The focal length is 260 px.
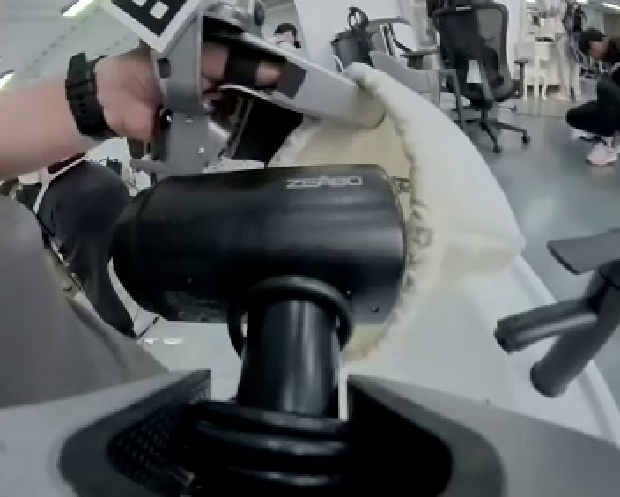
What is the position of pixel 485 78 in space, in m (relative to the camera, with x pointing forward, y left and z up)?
(1.475, -1.210, 1.134)

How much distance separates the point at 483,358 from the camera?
27.4 centimetres

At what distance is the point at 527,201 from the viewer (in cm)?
120.2

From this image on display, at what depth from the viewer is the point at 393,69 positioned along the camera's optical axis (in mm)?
1296

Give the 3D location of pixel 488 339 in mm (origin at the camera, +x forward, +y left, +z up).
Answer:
(288, -219, -109)

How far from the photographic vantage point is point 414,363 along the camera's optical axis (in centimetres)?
30.1

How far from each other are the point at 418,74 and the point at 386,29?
4.098 feet

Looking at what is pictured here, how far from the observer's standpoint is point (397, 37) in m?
2.027

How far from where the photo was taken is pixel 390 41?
2.000m

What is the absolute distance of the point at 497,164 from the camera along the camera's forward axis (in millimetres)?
1562

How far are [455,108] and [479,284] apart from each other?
57.26 inches

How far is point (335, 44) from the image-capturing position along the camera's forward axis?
2294 mm

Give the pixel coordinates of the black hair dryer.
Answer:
[261,249]
